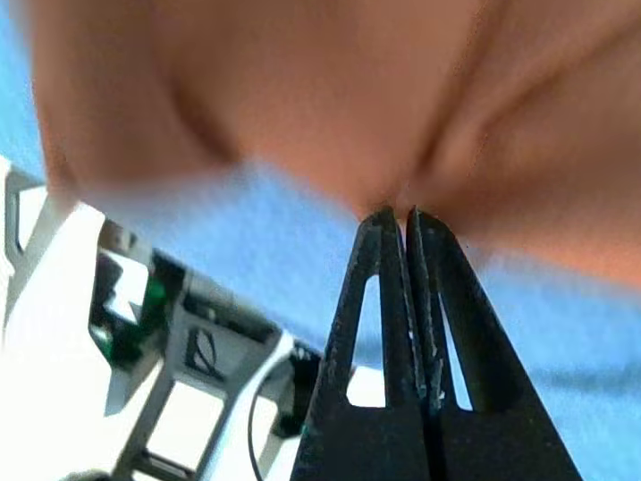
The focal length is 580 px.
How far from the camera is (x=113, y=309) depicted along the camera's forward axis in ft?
2.62

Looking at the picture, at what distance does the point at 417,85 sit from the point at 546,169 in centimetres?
3.6

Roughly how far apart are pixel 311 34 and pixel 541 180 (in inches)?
2.46

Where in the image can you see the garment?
(405, 37)

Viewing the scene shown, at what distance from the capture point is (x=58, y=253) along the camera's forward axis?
77.3 cm

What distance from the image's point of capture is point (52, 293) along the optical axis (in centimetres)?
80.2

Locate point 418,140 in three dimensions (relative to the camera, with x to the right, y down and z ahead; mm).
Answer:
(24, -24, 137)

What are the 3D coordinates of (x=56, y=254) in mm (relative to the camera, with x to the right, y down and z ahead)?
(-342, 17, 773)

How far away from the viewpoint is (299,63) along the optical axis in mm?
132

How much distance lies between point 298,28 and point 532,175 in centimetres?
6.4

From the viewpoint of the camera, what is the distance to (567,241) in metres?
0.13

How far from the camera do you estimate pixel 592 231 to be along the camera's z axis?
5.15 inches

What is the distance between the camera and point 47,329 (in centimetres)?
83.0

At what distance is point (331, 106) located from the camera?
13.5 cm
